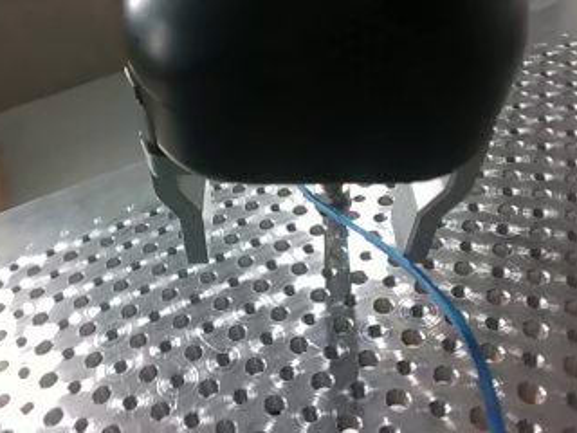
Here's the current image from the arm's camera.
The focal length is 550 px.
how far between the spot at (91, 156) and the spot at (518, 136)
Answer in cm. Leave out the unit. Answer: 160.9
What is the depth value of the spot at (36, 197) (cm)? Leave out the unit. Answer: 158.0
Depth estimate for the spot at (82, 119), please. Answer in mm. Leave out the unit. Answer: 1951
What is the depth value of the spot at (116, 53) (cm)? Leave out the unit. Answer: 220.2
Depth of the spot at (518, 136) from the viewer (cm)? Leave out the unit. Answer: 31.4
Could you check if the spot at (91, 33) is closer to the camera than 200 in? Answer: yep
